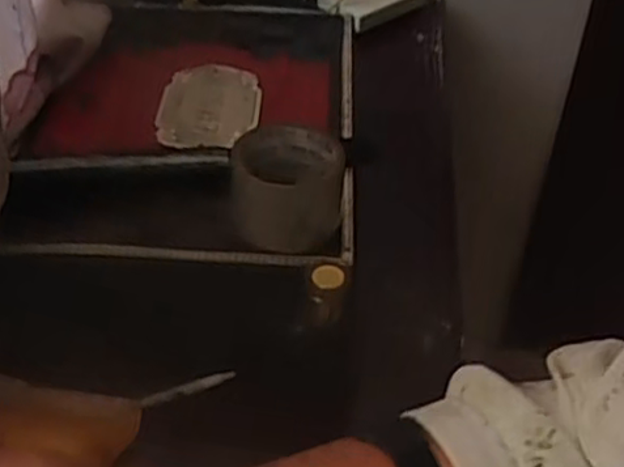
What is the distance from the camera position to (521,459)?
1.173 feet

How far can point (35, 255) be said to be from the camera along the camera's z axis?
0.62m

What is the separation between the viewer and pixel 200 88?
2.611 ft

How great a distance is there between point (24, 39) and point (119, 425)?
1.126 ft

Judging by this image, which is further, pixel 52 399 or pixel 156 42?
pixel 156 42

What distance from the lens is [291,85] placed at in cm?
86.0

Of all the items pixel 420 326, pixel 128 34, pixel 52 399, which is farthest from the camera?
pixel 128 34

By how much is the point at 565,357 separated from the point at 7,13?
0.54 meters

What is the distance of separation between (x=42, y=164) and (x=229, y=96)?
21.8 cm

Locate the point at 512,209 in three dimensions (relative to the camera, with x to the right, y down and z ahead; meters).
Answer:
(0.413, -0.047, 1.707)

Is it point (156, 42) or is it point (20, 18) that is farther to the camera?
point (156, 42)

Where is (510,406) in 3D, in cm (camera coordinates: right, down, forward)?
(9.1, 7.9, 37.1)

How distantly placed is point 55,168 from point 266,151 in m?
0.17

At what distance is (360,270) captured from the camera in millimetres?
749

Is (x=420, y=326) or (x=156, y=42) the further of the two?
(x=156, y=42)

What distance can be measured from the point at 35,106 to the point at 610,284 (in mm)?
1281

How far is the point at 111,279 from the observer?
65.4 cm

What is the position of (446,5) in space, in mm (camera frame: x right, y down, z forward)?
(209, -355, 1305)

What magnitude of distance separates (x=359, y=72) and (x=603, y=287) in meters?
0.80

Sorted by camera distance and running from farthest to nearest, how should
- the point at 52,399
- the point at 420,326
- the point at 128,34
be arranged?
the point at 128,34, the point at 420,326, the point at 52,399

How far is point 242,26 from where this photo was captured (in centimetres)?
90.6

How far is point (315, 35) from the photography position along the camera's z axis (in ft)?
2.99

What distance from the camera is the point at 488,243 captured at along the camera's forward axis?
174.2cm
